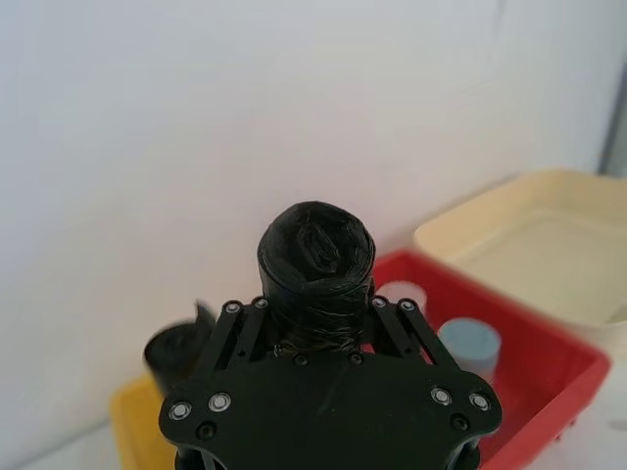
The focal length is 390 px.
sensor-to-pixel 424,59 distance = 45.0 centimeters
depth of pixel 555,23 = 56.4 centimeters
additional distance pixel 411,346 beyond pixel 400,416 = 4.0 centimeters
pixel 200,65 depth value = 31.5 centimeters
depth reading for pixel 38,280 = 30.7 centimeters
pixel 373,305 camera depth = 15.7 centimeters
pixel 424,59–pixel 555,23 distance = 27.6 centimeters
